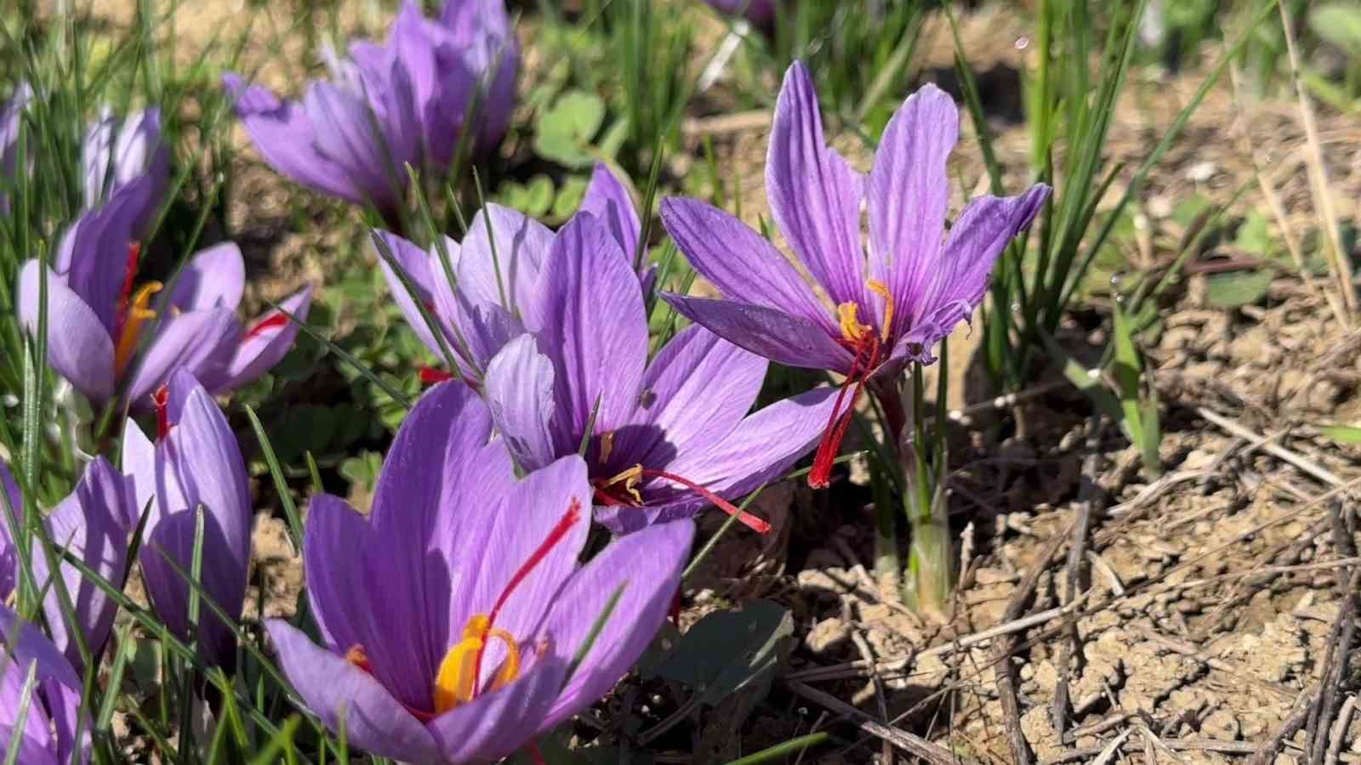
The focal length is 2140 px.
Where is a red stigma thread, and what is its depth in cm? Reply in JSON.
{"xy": [530, 568], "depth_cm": 26.6}
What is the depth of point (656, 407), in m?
0.301
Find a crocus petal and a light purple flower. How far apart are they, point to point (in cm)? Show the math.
Crocus petal: at (912, 196), depth ≈ 29.8 cm
Light purple flower: at (837, 253), depth ≈ 30.7 cm
Difference across the image ≈ 1.2 cm
Depth difference = 30.7 − 29.8 = 0.9 cm
Straight-line distance = √(difference across the image² + depth difference²) = √(1.2² + 0.9²) = 1.5 cm
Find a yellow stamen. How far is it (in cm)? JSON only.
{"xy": [467, 665], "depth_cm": 26.6}
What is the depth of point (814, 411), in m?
0.294
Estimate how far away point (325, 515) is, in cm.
25.4
